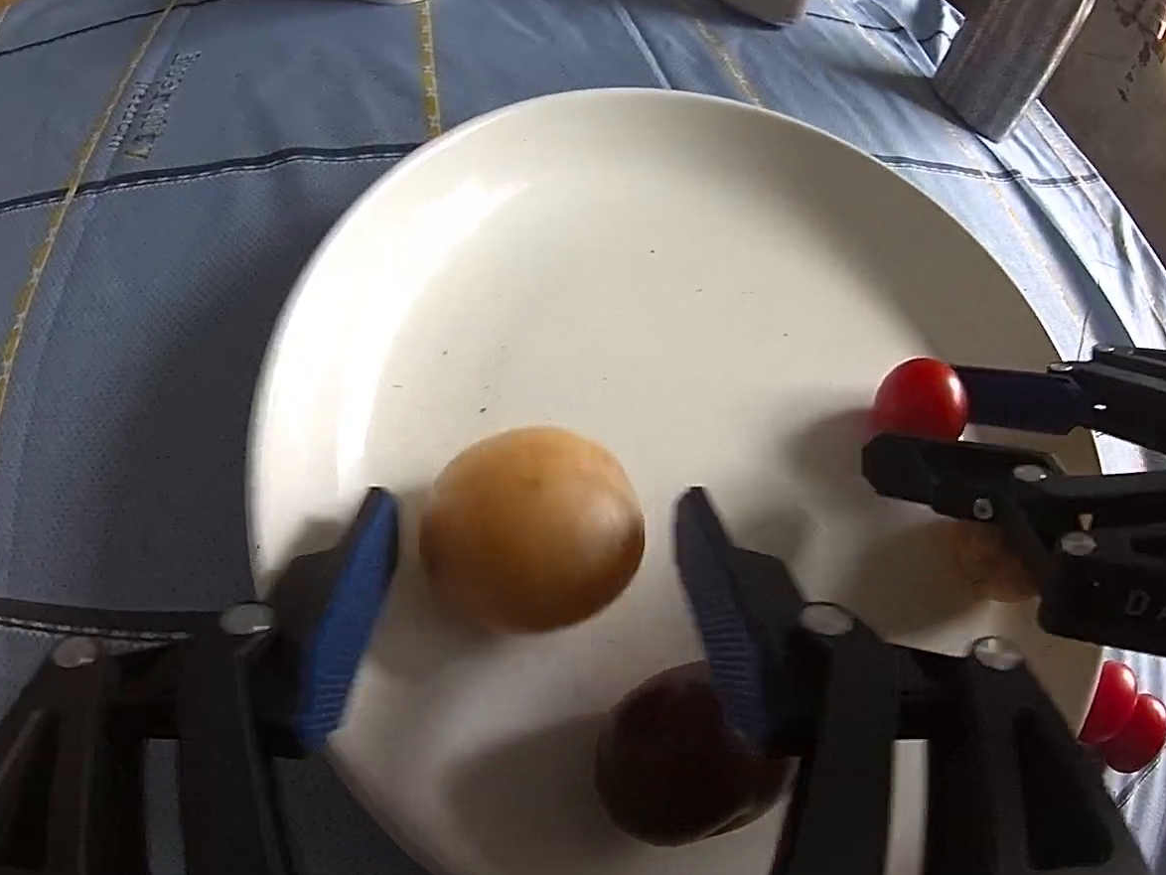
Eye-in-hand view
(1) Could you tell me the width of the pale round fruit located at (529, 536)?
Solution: 4.4 centimeters wide.
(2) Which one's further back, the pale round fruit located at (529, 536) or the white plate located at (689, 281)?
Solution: The white plate is further.
